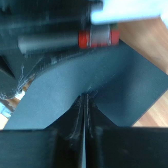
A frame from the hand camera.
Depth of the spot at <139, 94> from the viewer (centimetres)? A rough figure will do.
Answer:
15 cm
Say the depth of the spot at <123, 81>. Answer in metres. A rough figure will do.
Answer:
0.15 m
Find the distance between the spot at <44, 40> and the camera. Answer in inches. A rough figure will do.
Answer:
3 in
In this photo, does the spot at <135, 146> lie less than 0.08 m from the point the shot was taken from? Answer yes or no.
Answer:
Yes
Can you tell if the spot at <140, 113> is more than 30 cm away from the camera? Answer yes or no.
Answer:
No
